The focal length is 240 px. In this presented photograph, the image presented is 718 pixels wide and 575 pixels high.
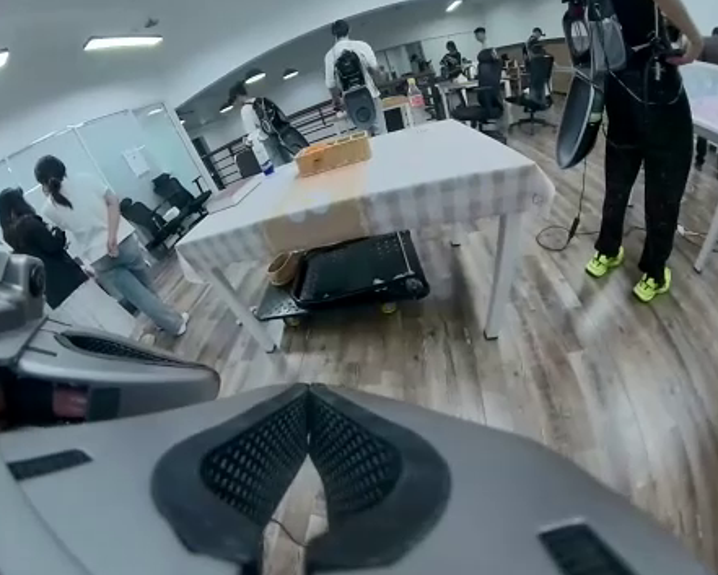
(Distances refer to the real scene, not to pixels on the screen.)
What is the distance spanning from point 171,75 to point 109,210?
432.5 centimetres

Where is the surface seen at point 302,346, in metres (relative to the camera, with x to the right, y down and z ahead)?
(-0.296, 0.315, 1.272)

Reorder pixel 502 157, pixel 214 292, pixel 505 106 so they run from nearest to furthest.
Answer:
pixel 502 157, pixel 214 292, pixel 505 106

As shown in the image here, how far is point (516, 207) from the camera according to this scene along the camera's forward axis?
61.8 centimetres

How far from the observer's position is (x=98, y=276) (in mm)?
1061

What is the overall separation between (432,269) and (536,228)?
0.781 meters

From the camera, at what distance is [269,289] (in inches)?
56.21

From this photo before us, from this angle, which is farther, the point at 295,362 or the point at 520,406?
the point at 295,362

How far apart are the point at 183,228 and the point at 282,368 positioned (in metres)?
3.179

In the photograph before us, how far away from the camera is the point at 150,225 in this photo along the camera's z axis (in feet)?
8.619

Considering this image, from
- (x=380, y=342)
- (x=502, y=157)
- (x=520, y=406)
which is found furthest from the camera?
(x=380, y=342)

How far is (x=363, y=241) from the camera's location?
1.511 metres

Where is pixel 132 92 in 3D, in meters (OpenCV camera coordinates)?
(-3.659, -3.269, 2.290)

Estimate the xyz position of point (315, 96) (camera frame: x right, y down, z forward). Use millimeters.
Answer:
(-732, -3687, 3928)

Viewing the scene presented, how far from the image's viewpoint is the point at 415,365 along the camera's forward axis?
1055mm

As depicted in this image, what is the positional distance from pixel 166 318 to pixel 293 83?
4742 millimetres

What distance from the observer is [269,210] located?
0.743m

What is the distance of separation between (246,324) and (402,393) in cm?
78.5

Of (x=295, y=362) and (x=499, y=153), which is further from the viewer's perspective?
(x=295, y=362)

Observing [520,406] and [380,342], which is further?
[380,342]

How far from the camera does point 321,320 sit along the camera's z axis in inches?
54.15

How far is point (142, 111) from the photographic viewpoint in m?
2.593

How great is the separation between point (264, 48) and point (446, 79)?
3.094 m
